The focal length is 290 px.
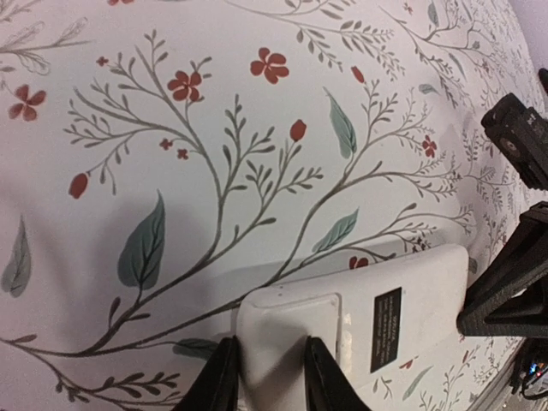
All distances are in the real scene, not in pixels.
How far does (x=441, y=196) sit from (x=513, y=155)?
0.052m

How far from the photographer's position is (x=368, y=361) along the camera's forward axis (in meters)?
0.103

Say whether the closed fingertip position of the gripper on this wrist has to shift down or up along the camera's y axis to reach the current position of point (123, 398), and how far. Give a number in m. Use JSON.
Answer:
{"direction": "down", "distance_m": 0.018}

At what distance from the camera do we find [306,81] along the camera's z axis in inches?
4.60

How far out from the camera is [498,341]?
0.207 meters

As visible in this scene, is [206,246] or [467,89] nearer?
[206,246]

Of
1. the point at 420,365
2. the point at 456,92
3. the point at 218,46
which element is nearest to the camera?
the point at 218,46

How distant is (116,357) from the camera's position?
0.080 meters

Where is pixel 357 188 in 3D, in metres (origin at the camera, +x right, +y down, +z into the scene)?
(0.038, -0.005, 0.125)

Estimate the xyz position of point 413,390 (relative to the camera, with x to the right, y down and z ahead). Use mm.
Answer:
(90, 120, 144)

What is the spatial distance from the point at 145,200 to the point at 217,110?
0.040m

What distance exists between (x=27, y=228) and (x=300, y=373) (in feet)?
0.342

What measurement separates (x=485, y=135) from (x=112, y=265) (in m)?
0.261

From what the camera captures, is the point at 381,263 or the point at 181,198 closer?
the point at 181,198

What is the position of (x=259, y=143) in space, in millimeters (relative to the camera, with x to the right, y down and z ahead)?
(-5, -21, 106)

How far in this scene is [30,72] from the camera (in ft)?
0.231

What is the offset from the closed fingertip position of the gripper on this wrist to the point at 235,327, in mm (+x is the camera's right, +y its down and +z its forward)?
(-14, -7, 6)

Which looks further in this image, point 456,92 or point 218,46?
point 456,92

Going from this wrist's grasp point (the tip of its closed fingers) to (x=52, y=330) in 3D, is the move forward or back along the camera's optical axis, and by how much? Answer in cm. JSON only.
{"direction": "back", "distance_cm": 2.1}

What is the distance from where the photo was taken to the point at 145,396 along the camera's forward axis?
0.083 m

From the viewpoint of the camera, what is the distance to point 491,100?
0.206 meters

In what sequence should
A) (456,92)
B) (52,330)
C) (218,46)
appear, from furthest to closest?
(456,92)
(218,46)
(52,330)

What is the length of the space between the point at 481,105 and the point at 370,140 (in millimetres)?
155

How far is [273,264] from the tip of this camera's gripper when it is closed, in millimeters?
32

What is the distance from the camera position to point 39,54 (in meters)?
0.072

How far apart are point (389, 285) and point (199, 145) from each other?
0.089 m

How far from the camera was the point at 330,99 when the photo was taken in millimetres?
122
